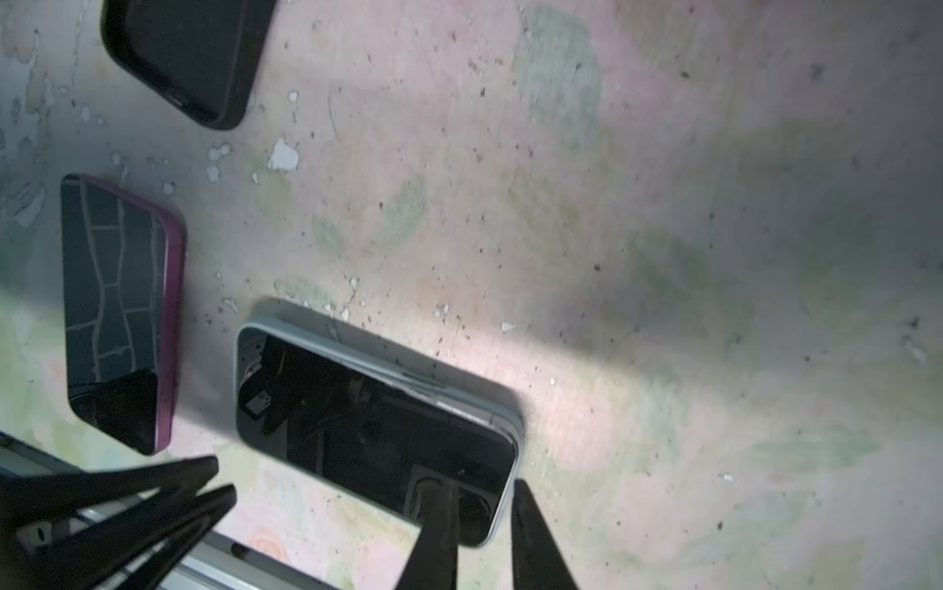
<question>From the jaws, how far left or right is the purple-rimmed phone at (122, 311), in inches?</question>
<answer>7.8 in to the left to line up with the purple-rimmed phone at (122, 311).</answer>
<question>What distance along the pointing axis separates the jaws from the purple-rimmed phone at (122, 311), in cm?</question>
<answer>Roughly 10.6 cm ahead of the tips.</answer>
